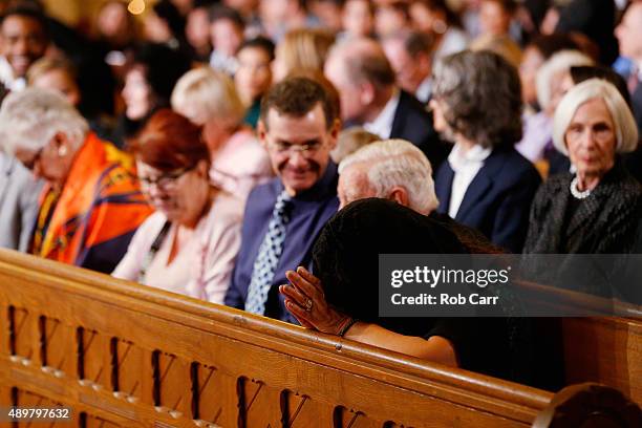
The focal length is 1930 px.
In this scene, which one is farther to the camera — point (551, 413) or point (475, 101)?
point (475, 101)

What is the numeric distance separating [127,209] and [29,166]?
519 millimetres

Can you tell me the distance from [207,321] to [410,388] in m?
1.10

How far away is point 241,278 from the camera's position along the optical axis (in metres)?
6.70

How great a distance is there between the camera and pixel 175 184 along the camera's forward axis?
6.83m

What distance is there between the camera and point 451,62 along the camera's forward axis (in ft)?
24.9

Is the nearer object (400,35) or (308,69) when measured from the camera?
(308,69)

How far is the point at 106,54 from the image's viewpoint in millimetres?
16625

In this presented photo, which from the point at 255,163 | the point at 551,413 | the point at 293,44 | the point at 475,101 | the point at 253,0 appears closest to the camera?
the point at 551,413

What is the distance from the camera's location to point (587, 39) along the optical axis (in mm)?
11797

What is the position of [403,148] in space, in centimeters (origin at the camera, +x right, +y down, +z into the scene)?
(23, -18, 544)

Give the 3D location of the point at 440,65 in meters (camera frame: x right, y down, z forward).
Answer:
(0.48, -0.60, 7.76)

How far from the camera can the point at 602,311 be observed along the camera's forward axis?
5117 mm

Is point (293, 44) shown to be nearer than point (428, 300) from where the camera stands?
No

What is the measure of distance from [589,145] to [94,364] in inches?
69.0

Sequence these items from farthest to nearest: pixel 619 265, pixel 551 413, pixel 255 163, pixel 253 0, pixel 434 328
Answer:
pixel 253 0 → pixel 255 163 → pixel 619 265 → pixel 434 328 → pixel 551 413

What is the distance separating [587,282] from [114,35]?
11.9m

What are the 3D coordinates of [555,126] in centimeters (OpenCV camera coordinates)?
(81, -30, 667)

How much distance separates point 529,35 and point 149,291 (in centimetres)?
1058

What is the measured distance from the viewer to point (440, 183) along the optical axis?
7.50 m

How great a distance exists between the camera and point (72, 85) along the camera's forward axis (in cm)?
1146

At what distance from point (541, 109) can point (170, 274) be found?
3891 mm

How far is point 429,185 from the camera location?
17.6 feet
